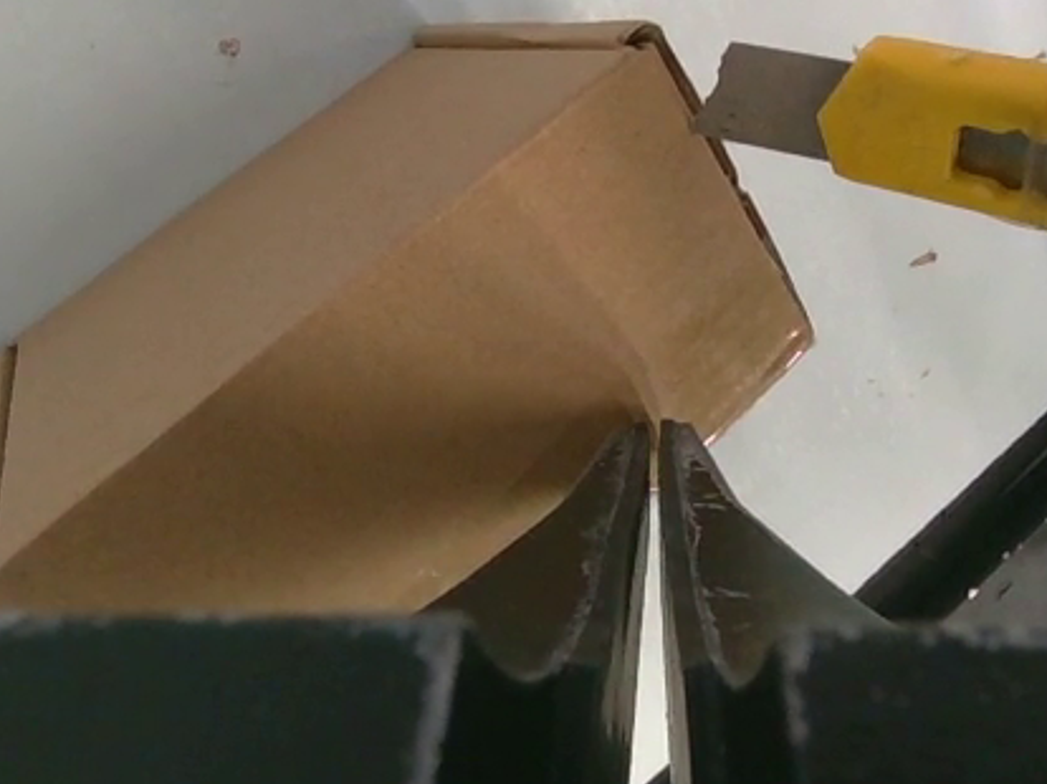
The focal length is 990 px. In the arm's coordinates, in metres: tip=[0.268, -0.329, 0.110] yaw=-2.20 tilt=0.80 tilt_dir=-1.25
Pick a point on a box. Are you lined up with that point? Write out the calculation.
Box: pixel (367, 360)
Going straight down, the gripper lands at: (635, 417)
Gap right in the image ≈ -0.040 m
Gap up in the image ≈ 0.016 m
Image right, in the arm's axes = (cos(yaw), sin(yaw)) = (cos(-2.20), sin(-2.20)) = (-0.589, -0.808)
Image up, in the arm's axes = (-sin(yaw), cos(yaw)) = (0.808, -0.589)
Move = gap right · image right + gap up · image up = -0.040 · (-0.589, -0.808) + 0.016 · (0.808, -0.589) = (0.036, 0.023) m
Goal = tip + move = (0.268, -0.329) + (0.036, 0.023) = (0.304, -0.306) m
Length of the move = √(0.036² + 0.023²) = 0.043 m
Lined up (within 0.02 m)? 0.043 ≥ 0.02, so no
